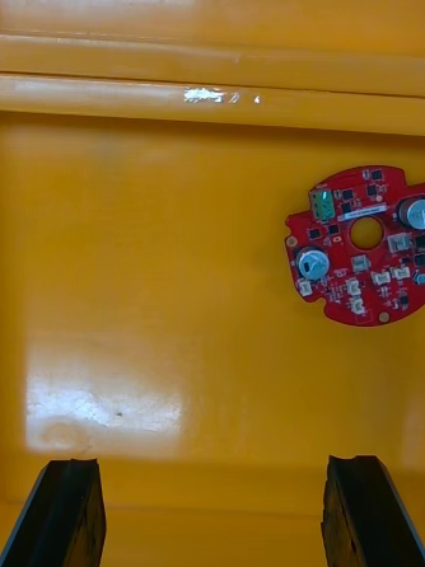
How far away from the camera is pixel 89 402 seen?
33.3cm

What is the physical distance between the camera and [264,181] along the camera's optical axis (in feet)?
0.902

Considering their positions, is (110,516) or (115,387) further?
(110,516)

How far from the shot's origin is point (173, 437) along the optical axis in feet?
1.121

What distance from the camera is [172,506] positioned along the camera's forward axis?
364mm

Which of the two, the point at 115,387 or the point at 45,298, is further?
the point at 115,387

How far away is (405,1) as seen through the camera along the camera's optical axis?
0.788 feet

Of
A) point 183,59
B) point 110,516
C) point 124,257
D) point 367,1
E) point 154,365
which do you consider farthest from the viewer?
point 110,516

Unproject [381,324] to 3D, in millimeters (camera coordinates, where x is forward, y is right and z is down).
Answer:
(290, 97, 23)

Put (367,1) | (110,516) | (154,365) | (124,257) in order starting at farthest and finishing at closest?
(110,516) > (154,365) > (124,257) > (367,1)

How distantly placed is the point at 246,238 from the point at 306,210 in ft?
0.123

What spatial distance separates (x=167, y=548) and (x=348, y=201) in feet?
0.820

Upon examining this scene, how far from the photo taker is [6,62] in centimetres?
19.5

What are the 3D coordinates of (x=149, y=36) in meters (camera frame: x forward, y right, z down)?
(0.249, -0.033, -0.129)

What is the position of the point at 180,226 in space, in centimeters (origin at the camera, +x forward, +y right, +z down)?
(28.6, -1.9, -3.3)

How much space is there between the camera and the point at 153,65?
194mm

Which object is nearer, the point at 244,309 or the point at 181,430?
the point at 244,309

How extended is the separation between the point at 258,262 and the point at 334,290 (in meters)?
0.046

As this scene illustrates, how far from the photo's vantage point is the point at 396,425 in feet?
1.098

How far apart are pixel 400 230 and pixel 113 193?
0.162 metres

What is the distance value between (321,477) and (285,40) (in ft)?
0.917

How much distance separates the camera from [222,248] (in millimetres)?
290

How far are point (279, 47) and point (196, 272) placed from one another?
0.133 metres
